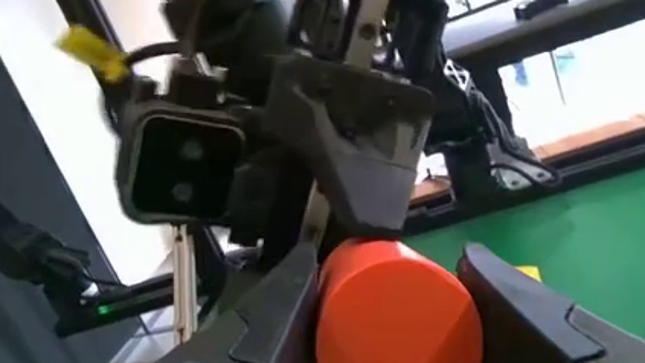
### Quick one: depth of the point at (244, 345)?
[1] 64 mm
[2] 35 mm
1

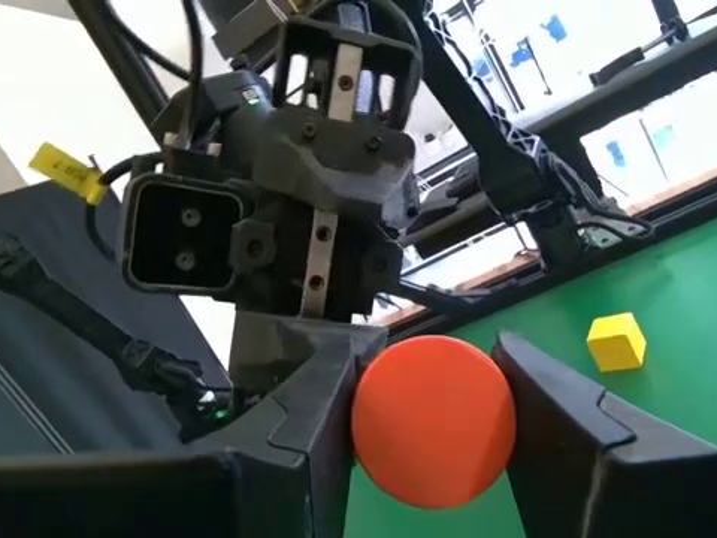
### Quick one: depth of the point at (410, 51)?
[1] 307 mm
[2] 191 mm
2

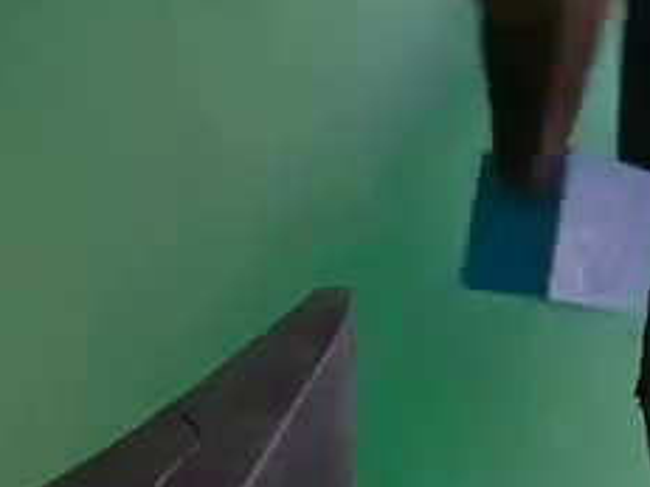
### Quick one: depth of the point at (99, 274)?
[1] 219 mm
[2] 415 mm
1

